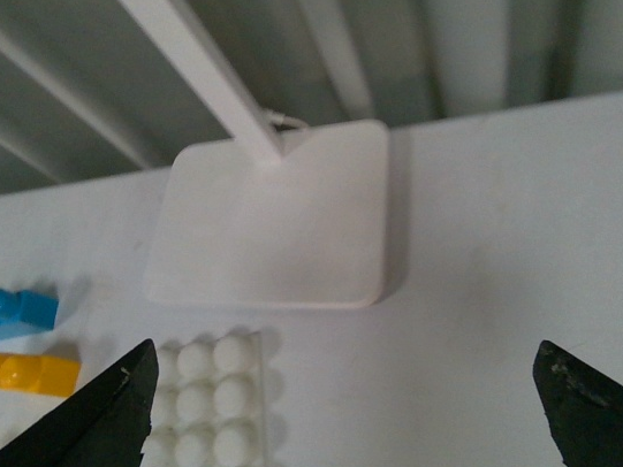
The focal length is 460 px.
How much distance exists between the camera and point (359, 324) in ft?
1.14

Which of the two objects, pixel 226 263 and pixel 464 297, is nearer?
pixel 464 297

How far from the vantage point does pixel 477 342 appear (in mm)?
312

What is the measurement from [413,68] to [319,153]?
0.11m

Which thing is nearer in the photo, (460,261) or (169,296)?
(460,261)

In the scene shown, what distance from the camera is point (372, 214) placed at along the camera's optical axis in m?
0.37

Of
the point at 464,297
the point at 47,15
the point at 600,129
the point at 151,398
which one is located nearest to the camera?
the point at 151,398

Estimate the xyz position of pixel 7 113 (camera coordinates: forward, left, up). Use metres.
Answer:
(0.534, 0.360, 0.143)

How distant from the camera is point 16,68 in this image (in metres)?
0.46

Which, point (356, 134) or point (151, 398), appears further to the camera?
point (356, 134)

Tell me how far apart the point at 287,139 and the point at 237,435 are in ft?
0.87

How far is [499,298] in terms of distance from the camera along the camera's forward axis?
321 millimetres

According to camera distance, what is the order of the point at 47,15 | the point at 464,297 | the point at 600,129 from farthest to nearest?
the point at 47,15, the point at 600,129, the point at 464,297

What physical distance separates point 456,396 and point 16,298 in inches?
15.86

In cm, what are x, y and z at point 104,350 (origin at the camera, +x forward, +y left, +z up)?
(42.0, 19.4, -11.0)

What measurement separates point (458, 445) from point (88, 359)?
0.33m

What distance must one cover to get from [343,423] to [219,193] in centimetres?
23.8

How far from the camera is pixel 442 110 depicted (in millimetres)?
457

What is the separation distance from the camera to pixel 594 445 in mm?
82

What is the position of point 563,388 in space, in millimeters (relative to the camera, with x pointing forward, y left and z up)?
(90, -50, -30)

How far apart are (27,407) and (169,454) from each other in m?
0.20

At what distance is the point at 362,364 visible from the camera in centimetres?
33.1

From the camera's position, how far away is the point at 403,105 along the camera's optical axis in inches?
18.04
